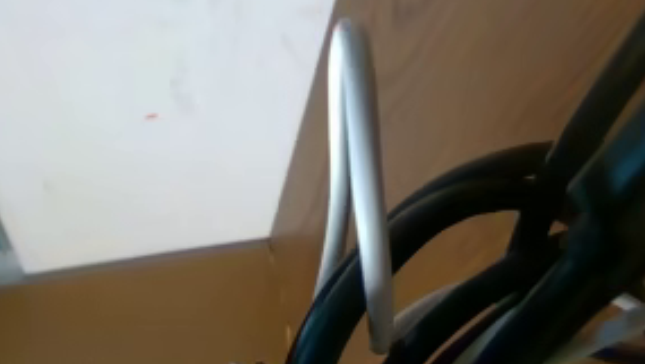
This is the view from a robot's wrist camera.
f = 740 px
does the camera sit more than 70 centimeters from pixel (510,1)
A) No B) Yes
A
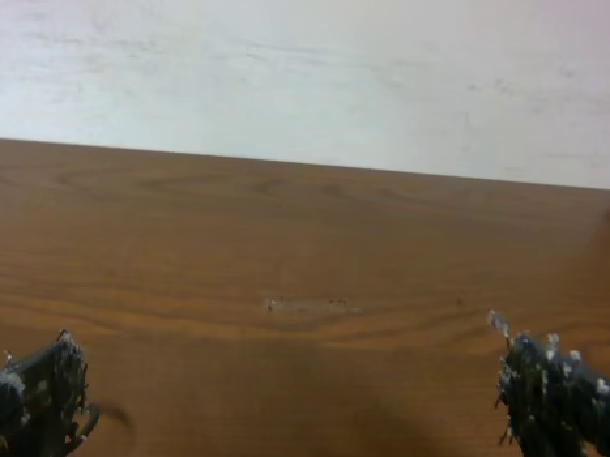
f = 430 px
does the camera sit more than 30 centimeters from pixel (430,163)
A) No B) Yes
B
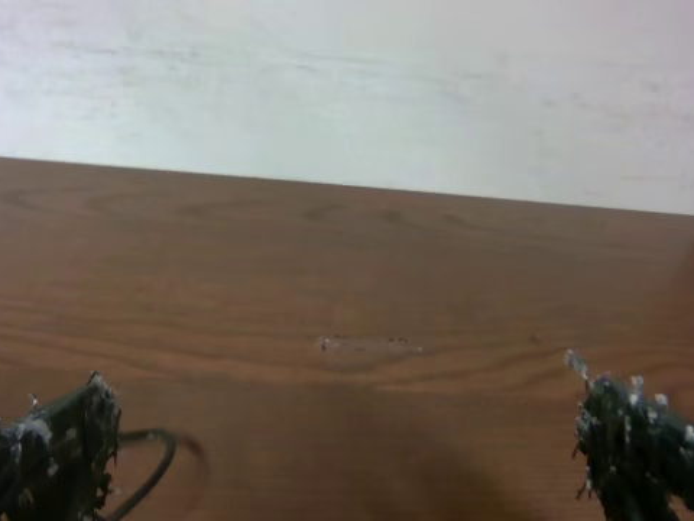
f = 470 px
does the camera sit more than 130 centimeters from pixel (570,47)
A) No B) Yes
A
